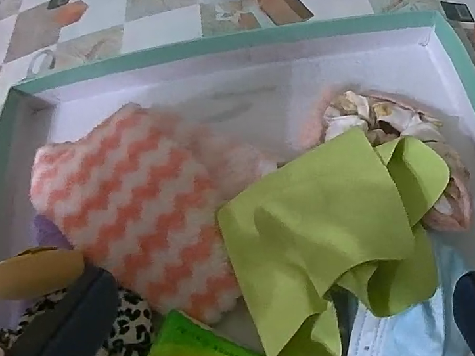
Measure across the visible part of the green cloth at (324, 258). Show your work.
True span ≈ 9.6 cm
Edge pixels: (247, 304), (443, 190)
Span in pixels = √((443 − 247)² + (304 − 190)²) = 227 px
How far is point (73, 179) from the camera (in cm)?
18.5
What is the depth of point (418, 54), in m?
0.250
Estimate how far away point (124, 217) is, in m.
0.177
